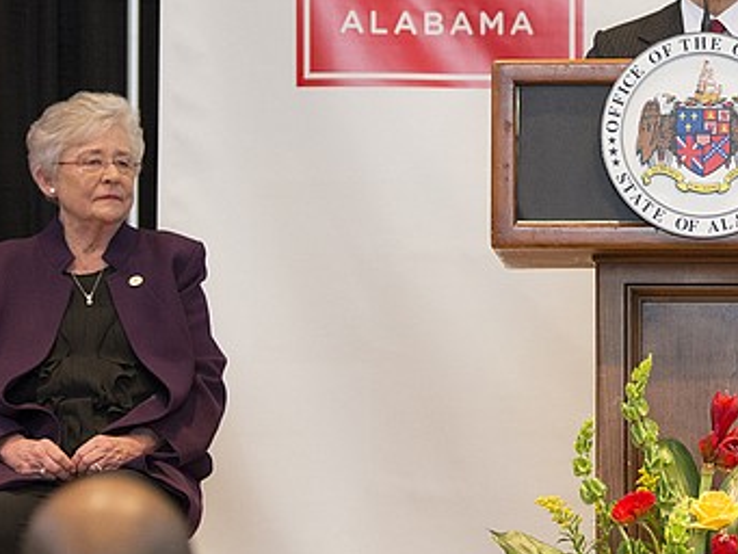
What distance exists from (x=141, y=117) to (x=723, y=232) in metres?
4.16

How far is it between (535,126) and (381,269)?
3.47 meters

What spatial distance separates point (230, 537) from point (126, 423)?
1353 millimetres

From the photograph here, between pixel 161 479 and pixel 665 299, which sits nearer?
pixel 665 299

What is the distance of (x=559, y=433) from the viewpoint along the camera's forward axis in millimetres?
10350

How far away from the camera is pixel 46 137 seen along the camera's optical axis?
9.31 meters

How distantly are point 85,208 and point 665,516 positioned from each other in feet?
11.5

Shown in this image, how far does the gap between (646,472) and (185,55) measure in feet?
14.5

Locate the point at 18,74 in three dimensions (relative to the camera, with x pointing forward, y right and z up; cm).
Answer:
(1037, -80, 46)

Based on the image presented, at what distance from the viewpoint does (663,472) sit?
19.5 feet

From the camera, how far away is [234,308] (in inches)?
404

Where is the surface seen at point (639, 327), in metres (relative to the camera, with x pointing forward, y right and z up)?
(6.89, 0.41, -0.08)

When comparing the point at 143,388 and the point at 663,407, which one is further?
the point at 143,388

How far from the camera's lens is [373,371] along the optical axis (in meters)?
10.2

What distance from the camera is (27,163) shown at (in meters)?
10.4

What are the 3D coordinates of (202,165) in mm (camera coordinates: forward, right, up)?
(10265, -375, 251)

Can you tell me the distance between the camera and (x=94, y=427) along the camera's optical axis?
8995 millimetres

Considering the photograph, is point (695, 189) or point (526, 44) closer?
point (695, 189)

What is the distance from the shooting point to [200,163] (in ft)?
33.7

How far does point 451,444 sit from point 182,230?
0.77m

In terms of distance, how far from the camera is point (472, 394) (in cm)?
1028
